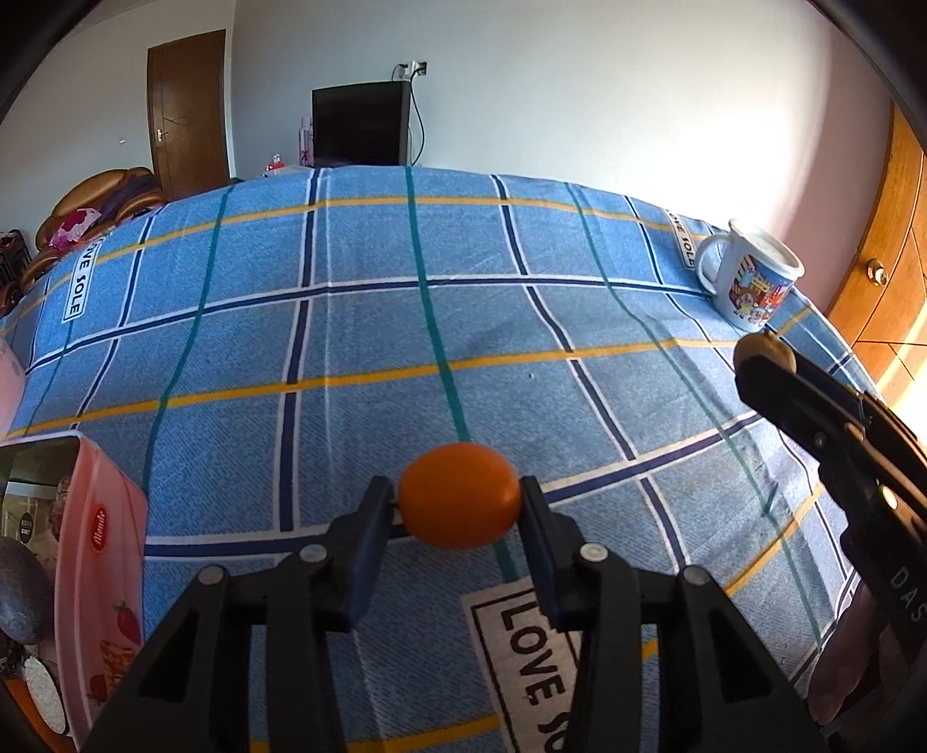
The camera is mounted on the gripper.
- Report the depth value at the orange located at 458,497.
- about 4.0 inches
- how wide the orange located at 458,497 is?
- about 1.5 inches
